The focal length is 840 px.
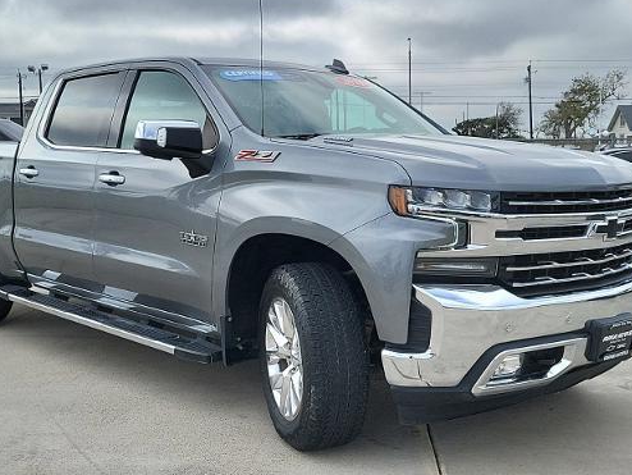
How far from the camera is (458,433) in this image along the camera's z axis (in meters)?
4.12

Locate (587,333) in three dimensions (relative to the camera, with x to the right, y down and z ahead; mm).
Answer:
(1123, 396, 3515)

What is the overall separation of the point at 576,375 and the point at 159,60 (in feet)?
9.11

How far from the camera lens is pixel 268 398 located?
396 cm

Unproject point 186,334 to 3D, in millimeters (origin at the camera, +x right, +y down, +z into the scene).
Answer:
(-681, 510, 4371)

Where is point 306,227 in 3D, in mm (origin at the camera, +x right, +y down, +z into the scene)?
(-42, -44, 3587)

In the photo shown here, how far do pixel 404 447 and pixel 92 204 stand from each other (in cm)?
226

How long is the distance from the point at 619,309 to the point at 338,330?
1.23m

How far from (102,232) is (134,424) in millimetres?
1179

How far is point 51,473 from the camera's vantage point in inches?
139

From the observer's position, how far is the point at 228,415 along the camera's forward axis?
14.2 ft

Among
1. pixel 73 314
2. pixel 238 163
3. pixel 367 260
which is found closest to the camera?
pixel 367 260

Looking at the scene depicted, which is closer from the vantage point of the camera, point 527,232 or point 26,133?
point 527,232

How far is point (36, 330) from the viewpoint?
6138mm

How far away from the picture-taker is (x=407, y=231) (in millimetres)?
3279

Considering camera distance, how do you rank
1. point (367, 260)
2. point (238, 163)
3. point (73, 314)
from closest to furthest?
point (367, 260) < point (238, 163) < point (73, 314)

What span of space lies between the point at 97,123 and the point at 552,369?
304 cm

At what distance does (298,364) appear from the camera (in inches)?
145

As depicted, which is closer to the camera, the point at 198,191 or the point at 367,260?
the point at 367,260

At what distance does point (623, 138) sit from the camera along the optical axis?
217 feet

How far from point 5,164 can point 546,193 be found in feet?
12.5

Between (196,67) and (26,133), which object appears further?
(26,133)

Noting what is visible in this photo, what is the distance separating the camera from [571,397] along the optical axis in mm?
4661
